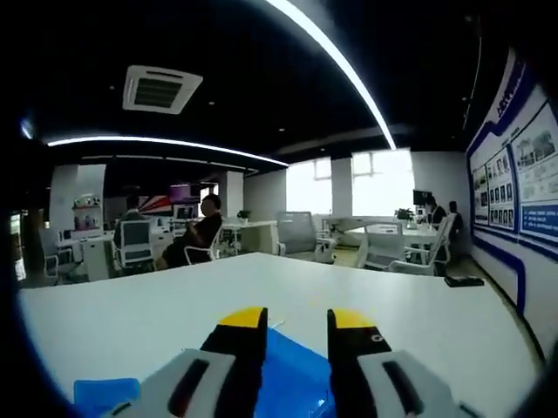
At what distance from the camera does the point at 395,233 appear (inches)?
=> Around 60.8 in.
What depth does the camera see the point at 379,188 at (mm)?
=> Around 3917 mm.
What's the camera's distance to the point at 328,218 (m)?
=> Around 4.598 m.
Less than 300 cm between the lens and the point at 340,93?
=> Yes.
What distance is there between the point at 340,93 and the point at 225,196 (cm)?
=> Around 423.3 cm.
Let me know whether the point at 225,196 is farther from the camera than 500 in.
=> No.
